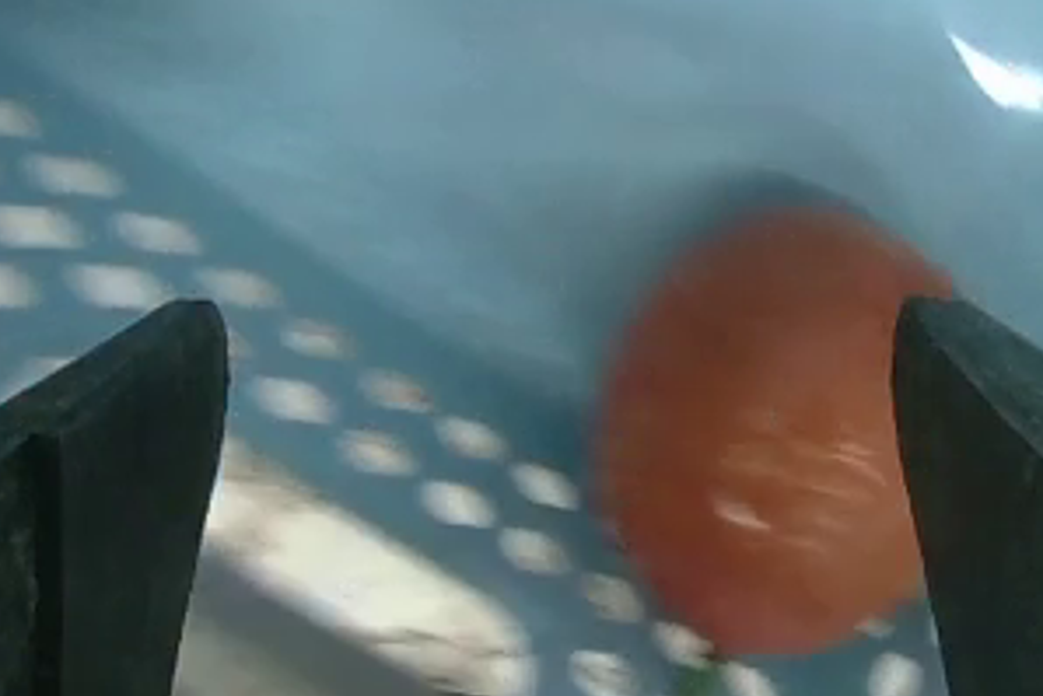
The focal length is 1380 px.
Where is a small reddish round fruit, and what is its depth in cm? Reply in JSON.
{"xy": [750, 480], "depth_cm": 19.9}
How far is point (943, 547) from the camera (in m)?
0.128
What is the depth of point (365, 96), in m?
0.220
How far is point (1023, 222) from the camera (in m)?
0.228
